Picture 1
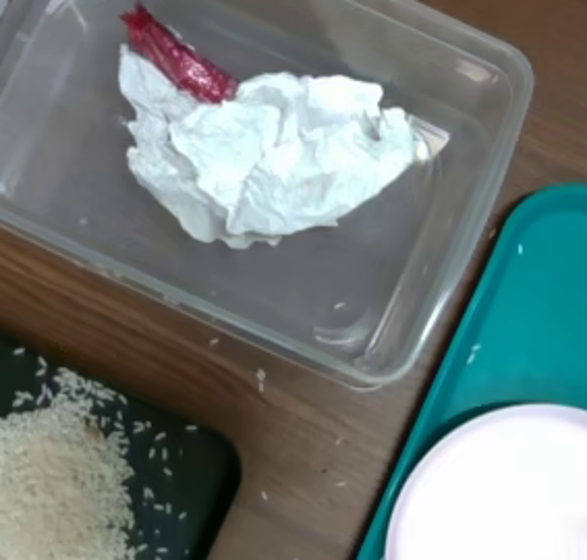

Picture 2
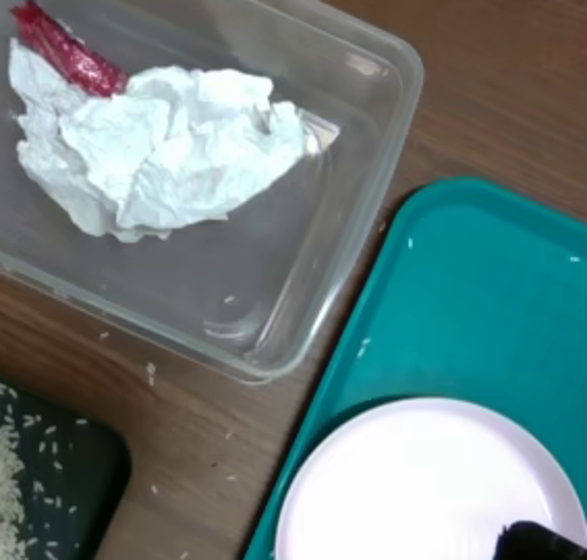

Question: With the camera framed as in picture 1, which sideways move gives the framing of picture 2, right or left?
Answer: Right

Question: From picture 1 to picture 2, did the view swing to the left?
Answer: No

